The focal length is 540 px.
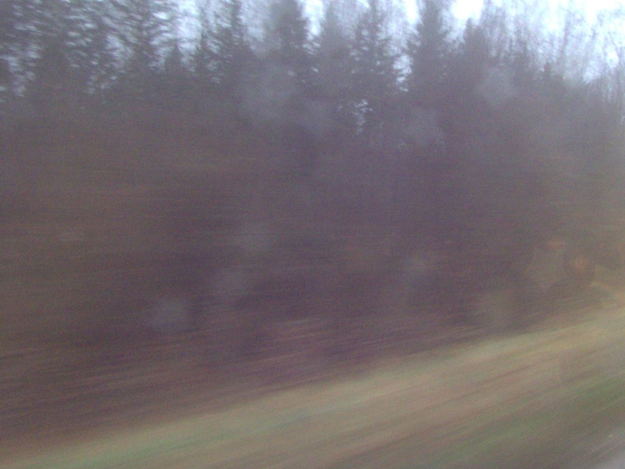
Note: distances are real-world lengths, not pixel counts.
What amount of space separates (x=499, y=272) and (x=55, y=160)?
8.56m

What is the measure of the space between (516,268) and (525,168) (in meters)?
2.58

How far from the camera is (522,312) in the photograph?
12314 mm

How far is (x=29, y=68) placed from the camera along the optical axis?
6920mm

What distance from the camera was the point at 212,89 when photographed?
6929 millimetres

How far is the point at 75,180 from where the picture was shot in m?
5.76

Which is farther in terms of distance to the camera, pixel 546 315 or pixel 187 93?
pixel 546 315

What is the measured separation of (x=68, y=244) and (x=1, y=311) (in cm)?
110

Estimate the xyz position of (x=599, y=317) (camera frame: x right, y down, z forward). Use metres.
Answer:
(5.70, 1.57, 10.30)

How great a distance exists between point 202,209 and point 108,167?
1597mm

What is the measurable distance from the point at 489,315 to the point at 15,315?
1002 cm

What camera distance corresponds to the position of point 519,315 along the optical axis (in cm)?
1212

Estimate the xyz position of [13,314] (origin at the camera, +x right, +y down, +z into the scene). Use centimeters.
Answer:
(-313, 80, 592)

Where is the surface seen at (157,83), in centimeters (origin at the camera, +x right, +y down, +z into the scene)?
(-181, -172, 643)

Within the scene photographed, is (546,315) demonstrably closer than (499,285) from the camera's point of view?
Yes

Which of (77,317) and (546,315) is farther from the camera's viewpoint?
(546,315)

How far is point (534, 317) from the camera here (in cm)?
1161

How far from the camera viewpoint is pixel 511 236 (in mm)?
11760

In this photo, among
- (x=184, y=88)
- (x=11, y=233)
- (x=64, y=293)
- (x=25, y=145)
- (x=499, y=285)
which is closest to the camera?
(x=11, y=233)

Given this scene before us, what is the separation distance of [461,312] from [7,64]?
9012 millimetres

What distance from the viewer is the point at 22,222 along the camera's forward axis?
5.35 meters

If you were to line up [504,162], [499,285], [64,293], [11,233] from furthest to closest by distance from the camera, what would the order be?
1. [499,285]
2. [504,162]
3. [64,293]
4. [11,233]

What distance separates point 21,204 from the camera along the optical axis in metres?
6.01
